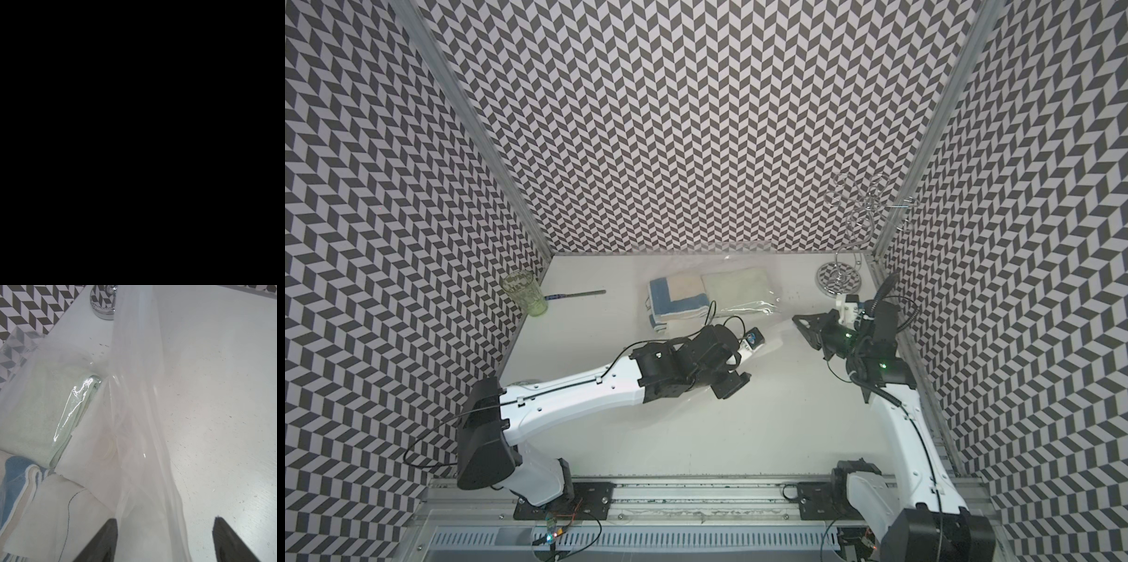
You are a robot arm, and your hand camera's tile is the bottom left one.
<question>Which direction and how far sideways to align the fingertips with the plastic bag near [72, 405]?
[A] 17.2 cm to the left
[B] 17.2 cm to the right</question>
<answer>A</answer>
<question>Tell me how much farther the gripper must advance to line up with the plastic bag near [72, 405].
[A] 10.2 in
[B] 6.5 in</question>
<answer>A</answer>
